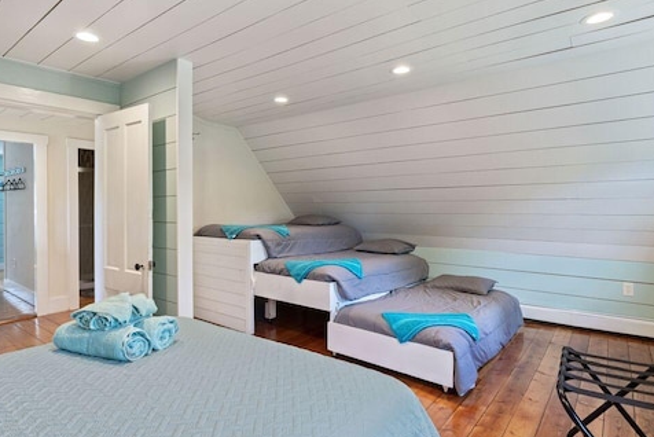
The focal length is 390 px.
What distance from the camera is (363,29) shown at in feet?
6.93

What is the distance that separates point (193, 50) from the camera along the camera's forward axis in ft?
7.71

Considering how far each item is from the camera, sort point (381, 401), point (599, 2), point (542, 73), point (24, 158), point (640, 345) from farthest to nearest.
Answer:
point (24, 158) > point (640, 345) > point (542, 73) > point (599, 2) > point (381, 401)

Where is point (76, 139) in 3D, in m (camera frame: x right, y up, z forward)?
(-2.76, 0.87, 4.18)

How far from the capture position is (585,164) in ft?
10.4

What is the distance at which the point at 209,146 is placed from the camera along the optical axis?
14.0 ft

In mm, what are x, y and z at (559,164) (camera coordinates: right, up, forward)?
(1887, 445, 3247)

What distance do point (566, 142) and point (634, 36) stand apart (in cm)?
93

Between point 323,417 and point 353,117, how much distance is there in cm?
303

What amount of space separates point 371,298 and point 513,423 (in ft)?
4.95

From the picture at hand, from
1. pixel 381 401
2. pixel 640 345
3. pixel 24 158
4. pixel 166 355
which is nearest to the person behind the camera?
pixel 381 401

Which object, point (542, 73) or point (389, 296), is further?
point (389, 296)

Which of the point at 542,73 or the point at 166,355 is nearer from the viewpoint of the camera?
the point at 166,355

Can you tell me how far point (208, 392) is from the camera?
1.10 metres

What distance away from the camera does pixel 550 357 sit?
10.5 feet

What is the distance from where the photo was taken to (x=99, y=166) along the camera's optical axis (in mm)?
2830

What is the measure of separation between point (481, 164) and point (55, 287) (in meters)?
4.53

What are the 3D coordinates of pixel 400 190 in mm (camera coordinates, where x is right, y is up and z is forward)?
(784, 307, 4232)

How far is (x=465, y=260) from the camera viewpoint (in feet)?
14.8

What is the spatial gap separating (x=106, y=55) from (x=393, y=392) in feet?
8.20

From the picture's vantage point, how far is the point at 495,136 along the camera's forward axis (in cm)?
323

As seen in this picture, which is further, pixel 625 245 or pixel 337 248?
pixel 337 248

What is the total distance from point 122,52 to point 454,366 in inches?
111
